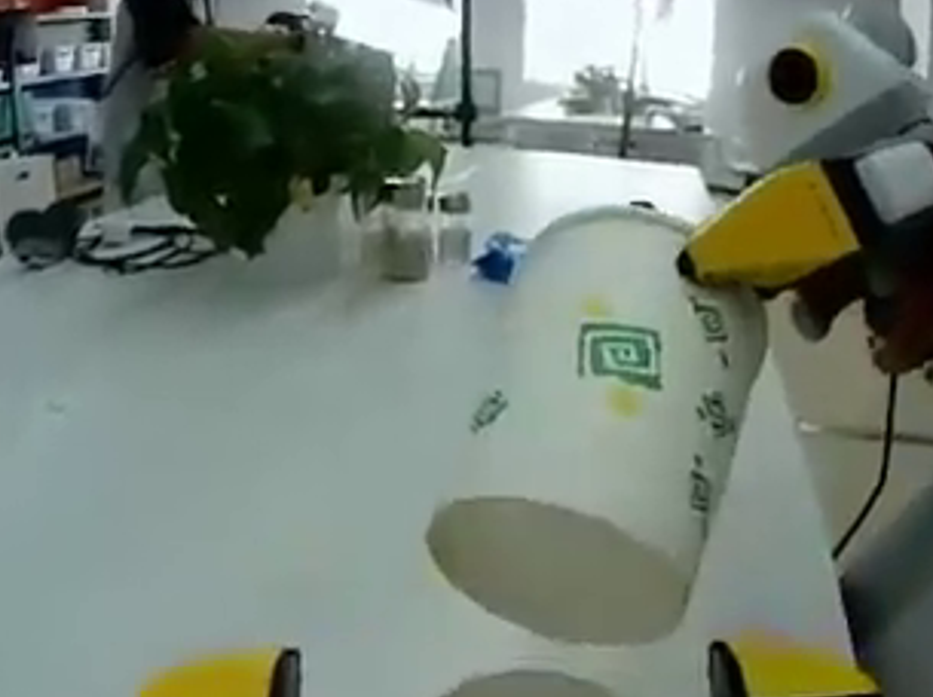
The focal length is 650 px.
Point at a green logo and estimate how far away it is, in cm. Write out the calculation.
Location: (616, 350)
Endpoints: (580, 347), (658, 360)
Apparent span = √((658 - 580)² + (360 - 347)²) = 79 px
Actual span ≈ 1.6 cm
Depth = focal length · actual span / apparent span = 650 · 1.6 / 79 = 13.2 cm
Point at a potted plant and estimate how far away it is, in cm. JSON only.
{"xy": [261, 126], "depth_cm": 62.9}
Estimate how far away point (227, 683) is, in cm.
8.8
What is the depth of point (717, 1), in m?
4.76
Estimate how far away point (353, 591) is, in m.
0.33
